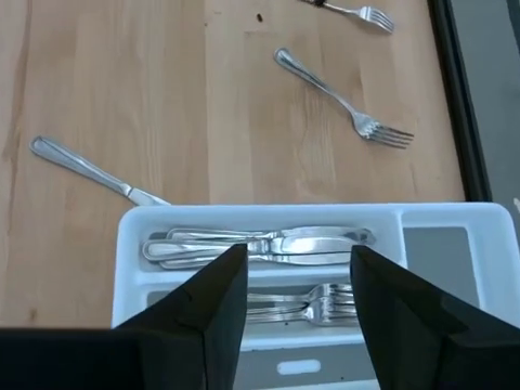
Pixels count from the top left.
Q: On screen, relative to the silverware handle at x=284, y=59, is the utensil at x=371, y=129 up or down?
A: down
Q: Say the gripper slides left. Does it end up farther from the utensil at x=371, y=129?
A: yes
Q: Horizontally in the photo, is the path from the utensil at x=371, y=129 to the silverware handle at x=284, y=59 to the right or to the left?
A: left
